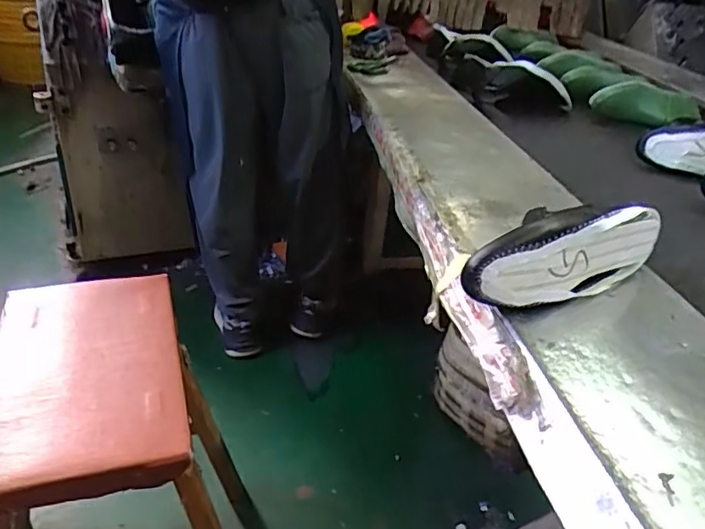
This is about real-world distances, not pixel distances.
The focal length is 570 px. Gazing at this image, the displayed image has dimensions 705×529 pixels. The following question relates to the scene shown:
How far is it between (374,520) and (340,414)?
273 mm

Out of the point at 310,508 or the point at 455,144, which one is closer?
the point at 455,144

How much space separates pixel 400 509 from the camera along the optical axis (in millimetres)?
1171

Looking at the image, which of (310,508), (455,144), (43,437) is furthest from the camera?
(310,508)

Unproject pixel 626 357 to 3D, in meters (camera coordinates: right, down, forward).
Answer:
(0.261, 0.089, 0.544)

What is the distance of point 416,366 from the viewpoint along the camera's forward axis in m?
1.488

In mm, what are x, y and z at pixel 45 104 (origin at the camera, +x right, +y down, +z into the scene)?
(-832, -432, 1548)

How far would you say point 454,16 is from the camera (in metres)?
2.283

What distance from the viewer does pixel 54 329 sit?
2.563 ft

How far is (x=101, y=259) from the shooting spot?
6.090 ft

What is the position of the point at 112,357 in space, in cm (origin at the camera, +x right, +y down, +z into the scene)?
(-31.0, 12.0, 73.9)

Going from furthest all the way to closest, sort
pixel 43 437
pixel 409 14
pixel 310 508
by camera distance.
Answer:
pixel 409 14 > pixel 310 508 > pixel 43 437

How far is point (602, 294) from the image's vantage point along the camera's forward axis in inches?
25.26

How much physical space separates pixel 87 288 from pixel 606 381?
2.372ft

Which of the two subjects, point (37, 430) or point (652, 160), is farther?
point (652, 160)

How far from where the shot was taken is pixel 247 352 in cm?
153.4

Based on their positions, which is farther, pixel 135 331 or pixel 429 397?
pixel 429 397

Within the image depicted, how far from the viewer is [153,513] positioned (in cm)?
105.4

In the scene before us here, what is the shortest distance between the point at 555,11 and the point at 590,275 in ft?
6.711

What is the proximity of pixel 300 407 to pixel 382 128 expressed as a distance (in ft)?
2.219

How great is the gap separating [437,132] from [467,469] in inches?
28.96

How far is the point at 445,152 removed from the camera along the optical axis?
1.001 metres

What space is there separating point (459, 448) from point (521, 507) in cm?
18.5
